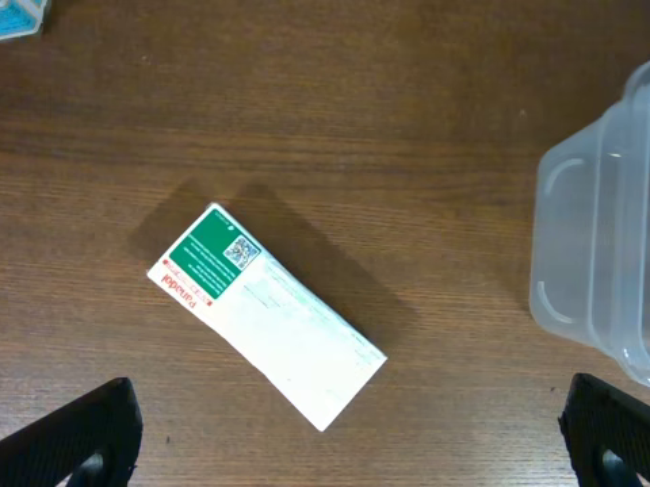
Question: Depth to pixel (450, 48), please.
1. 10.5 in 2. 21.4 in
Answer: 1. 10.5 in

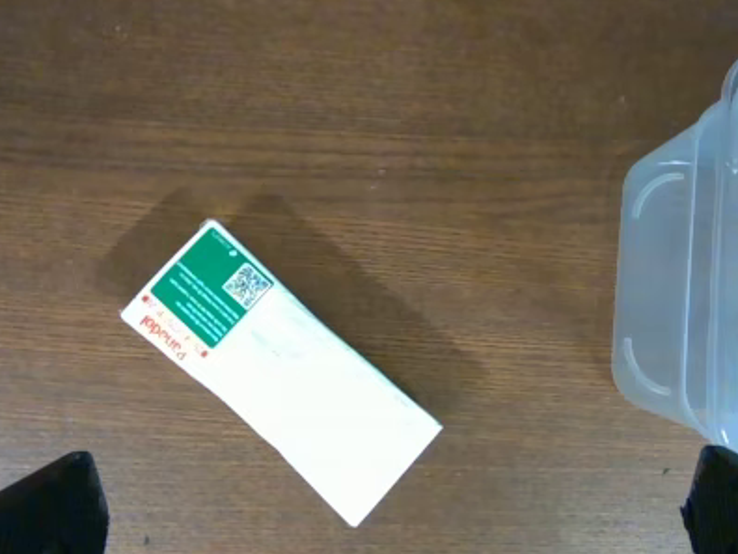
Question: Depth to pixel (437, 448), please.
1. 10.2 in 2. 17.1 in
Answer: 1. 10.2 in

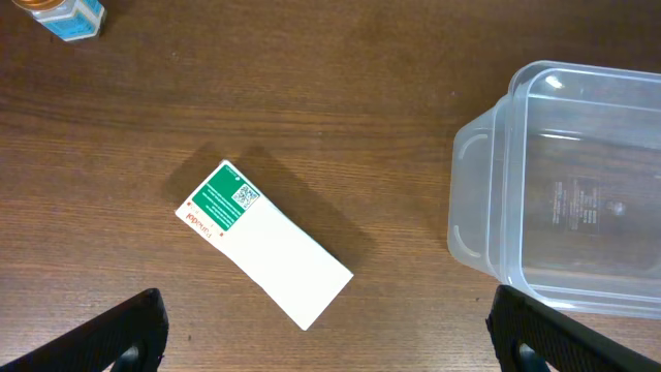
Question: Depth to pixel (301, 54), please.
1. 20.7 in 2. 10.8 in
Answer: 2. 10.8 in

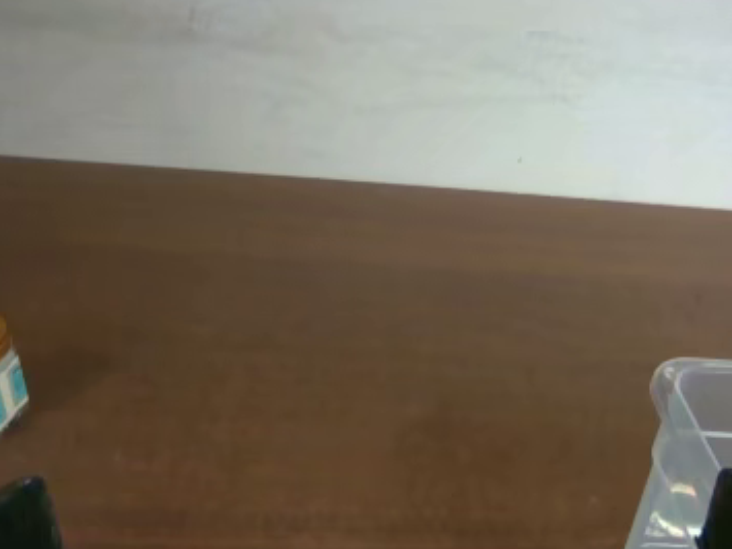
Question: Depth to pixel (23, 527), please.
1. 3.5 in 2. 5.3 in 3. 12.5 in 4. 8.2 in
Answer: 1. 3.5 in

